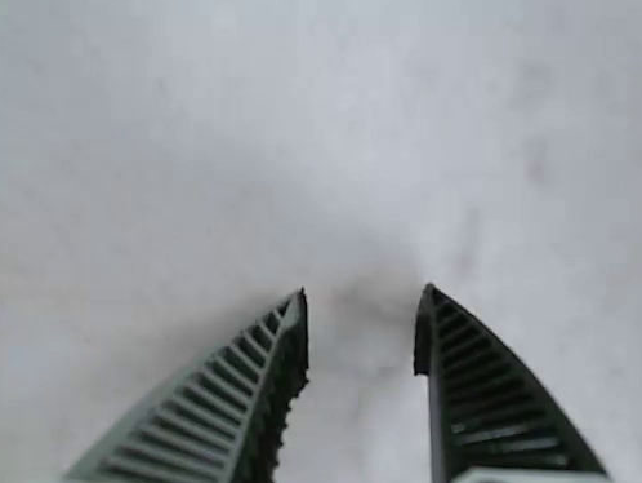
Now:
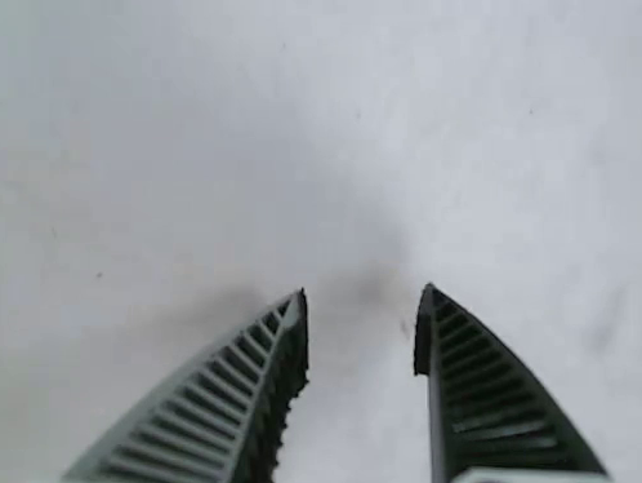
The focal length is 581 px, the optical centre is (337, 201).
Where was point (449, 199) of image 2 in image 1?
[283, 160]
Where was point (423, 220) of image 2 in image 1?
[261, 187]
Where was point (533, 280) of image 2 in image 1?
[386, 225]
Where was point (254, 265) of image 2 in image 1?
[100, 268]
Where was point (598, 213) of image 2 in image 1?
[439, 142]
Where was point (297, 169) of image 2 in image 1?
[122, 162]
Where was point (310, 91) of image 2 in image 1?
[117, 79]
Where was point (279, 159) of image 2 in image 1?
[101, 156]
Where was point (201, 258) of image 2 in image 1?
[46, 272]
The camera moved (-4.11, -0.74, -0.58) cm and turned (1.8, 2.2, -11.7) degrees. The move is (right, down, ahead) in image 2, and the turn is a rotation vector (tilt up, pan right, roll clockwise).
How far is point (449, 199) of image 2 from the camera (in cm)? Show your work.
In image 1: (283, 160)
Lens distortion: small
With the camera's turn undone = (283, 160) rotated by (-1.8, -2.2, 11.7) degrees = (268, 166)
Disparity in x = 268 - 449 = -181 px
Pixels from centre = 268 - 337 = -69 px
Depth = (focal length * move right - pixels from centre * move ahead) / disparity = (581 * (-4.11) - (-69) * (-0.58)) / (-181) = (-2387.91 - 40.02) / (-181) = -2427.93 / (-181) = 13.4 cm
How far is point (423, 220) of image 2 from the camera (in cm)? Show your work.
In image 1: (261, 187)
Lens distortion: small
With the camera's turn undone = (261, 187) rotated by (-1.8, -2.2, 11.7) degrees = (241, 188)
Disparity in x = 241 - 423 = -182 px
Pixels from centre = 241 - 337 = -96 px
Depth = (focal length * move right - pixels from centre * move ahead) / disparity = (581 * (-4.11) - (-96) * (-0.58)) / (-182) = (-2387.91 - 55.68) / (-182) = -2443.59 / (-182) = 13.4 cm
